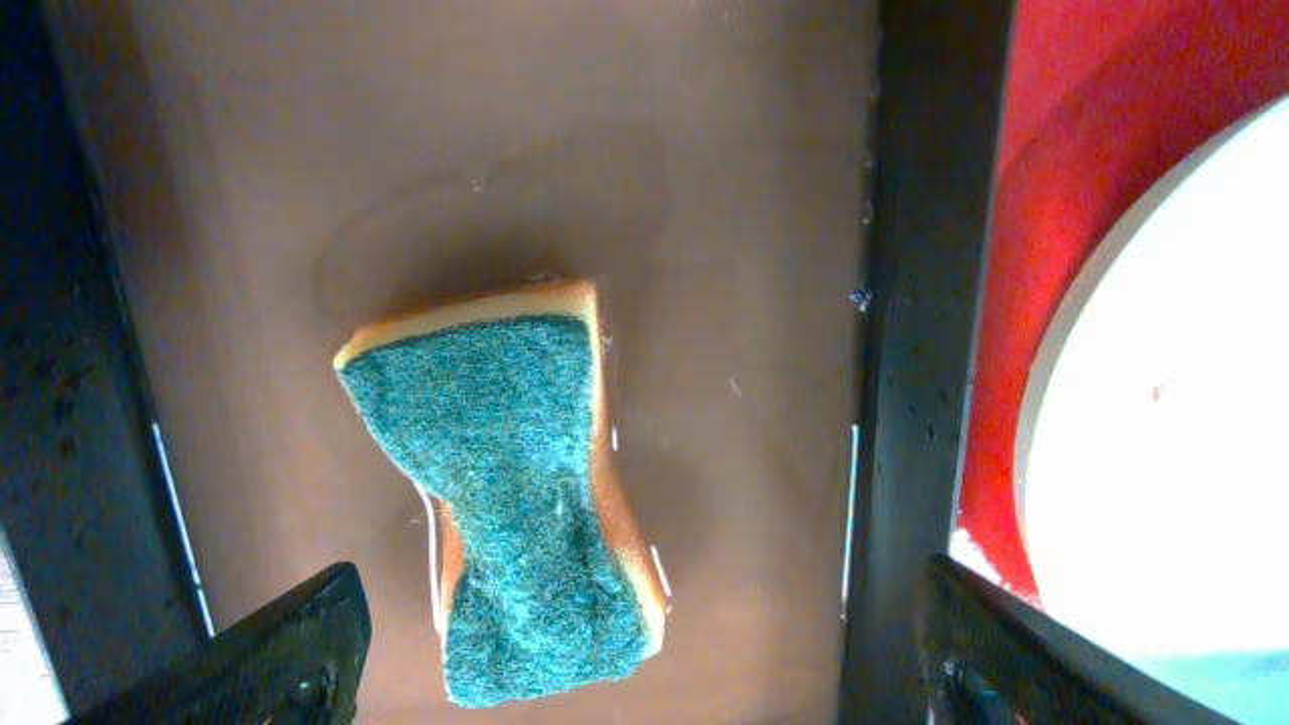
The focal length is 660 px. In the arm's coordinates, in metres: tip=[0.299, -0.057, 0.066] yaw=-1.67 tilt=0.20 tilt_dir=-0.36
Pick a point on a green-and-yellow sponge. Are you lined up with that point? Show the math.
Green-and-yellow sponge: pixel (512, 484)
Going straight down, the gripper lands at: (627, 424)
Gap right in the picture ≈ -0.025 m
Gap up in the picture ≈ -0.003 m
Picture right, in the arm's axes = (cos(yaw), sin(yaw)) = (cos(-1.67), sin(-1.67)) = (-0.099, -0.995)
Picture up, in the arm's axes = (-sin(yaw), cos(yaw)) = (0.995, -0.099)
Move = gap right · picture right + gap up · picture up = -0.025 · (-0.099, -0.995) + (-0.003) · (0.995, -0.099) = (-0.001, 0.025) m
New position = tip + move = (0.299, -0.057) + (-0.001, 0.025) = (0.298, -0.032) m
Length of the move = √((-0.001)² + 0.025²) = 0.025 m
Lined up (within 0.02 m)? 0.025 ≥ 0.02, so no
